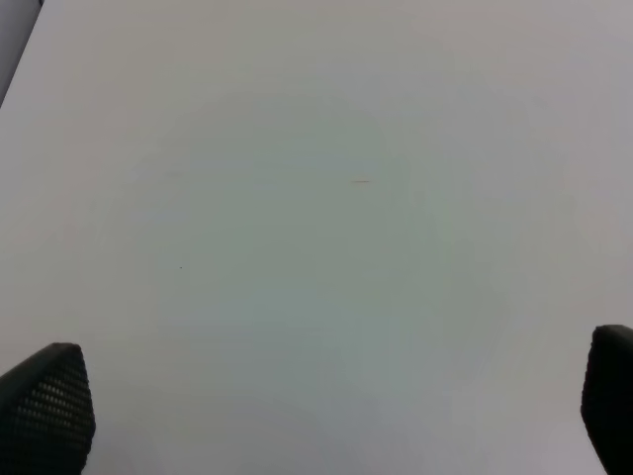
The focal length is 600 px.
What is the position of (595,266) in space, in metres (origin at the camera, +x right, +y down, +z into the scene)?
(0.190, 0.019, 0.418)

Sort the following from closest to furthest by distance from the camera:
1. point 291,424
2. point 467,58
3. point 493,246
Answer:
point 291,424 → point 493,246 → point 467,58

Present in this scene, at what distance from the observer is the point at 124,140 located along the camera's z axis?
479mm

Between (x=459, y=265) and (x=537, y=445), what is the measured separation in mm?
124

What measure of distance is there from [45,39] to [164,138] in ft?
0.551

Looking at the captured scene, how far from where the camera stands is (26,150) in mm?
472

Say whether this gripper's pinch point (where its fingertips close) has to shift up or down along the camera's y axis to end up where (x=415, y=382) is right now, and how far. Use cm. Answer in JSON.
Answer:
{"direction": "down", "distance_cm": 6.1}

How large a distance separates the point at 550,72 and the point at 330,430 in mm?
356

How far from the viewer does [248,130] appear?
485mm

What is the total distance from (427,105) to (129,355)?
302 mm

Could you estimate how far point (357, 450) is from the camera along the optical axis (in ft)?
1.151

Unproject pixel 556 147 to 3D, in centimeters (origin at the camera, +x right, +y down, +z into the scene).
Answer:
(18.4, -7.1, 47.4)

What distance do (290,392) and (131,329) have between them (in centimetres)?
11.2

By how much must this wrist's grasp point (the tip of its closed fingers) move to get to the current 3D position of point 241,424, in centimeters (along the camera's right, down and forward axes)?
(-5.0, 8.2, 23.9)

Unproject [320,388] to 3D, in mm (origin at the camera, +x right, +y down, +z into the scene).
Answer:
(1, 92, 371)

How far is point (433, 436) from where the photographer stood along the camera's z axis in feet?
1.165

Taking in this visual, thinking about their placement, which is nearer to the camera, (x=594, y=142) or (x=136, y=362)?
(x=136, y=362)

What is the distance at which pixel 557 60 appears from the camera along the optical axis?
1.728ft

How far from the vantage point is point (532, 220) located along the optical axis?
0.439 m

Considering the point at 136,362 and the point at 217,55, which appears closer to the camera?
the point at 136,362

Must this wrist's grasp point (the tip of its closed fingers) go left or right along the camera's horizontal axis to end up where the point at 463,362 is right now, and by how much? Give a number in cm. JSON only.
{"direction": "right", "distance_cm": 8.7}

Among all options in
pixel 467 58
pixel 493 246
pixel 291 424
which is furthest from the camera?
pixel 467 58

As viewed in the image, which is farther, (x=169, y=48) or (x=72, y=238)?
(x=169, y=48)

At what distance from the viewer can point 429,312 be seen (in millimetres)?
399

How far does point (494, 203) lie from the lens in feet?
1.467

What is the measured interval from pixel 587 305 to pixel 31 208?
0.394m

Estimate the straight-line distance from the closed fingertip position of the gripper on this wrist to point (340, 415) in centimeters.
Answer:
25.4
